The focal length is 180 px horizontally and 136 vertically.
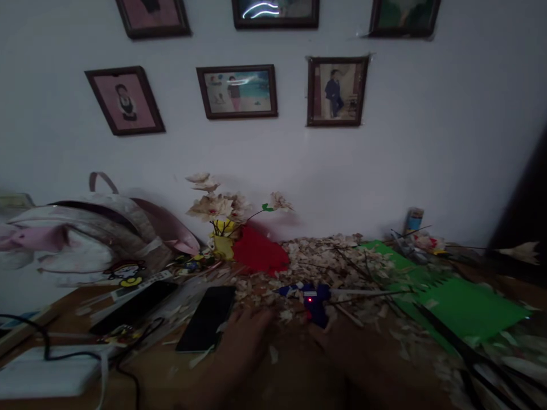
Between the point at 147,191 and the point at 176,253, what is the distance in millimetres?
307

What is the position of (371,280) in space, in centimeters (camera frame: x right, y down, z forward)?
(25.0, 25.5, 43.5)

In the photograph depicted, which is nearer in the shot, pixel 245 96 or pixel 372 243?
pixel 245 96

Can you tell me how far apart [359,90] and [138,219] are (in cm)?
75.6

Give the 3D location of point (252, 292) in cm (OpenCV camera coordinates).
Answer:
(-5.1, 28.9, 45.4)

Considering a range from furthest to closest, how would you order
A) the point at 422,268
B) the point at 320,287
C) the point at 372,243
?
the point at 372,243
the point at 422,268
the point at 320,287

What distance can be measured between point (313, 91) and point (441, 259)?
766 mm

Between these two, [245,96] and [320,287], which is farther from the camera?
[245,96]

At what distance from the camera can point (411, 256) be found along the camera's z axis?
0.527 metres

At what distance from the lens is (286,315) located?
0.288m

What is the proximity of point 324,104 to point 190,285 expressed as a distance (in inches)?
29.24

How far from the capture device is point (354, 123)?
494mm

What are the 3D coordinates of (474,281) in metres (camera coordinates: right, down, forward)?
(0.510, 0.257, 0.413)

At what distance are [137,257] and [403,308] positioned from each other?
2.141 ft

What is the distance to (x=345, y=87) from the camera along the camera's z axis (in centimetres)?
45.7

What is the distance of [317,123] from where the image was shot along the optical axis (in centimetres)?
49.9

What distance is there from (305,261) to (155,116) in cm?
71.1

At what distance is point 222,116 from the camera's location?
51.8 cm

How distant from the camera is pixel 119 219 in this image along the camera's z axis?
0.548 meters

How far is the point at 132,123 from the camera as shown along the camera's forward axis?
550 millimetres

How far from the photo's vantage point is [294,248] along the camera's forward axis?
1.975ft

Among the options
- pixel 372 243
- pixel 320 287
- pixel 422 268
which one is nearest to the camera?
pixel 320 287

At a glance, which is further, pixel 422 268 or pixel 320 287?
pixel 422 268
